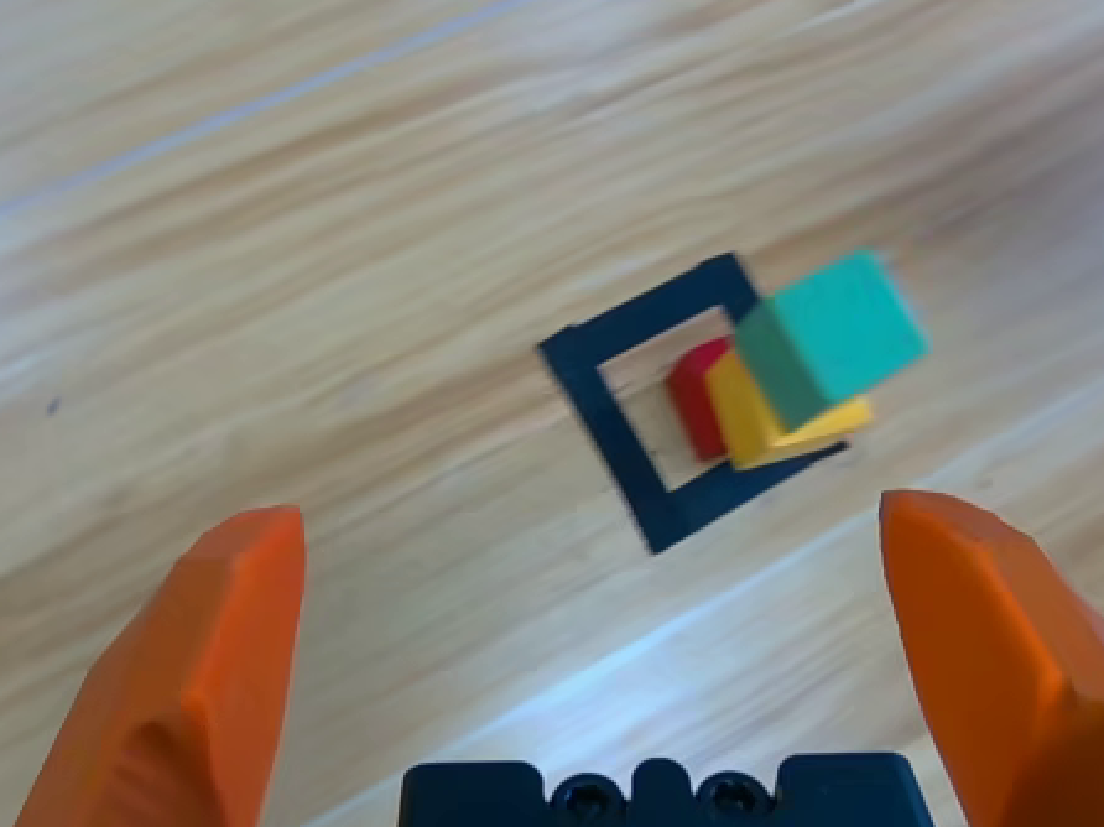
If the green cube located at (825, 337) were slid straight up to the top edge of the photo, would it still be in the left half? no
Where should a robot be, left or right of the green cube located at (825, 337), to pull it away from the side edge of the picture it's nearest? left
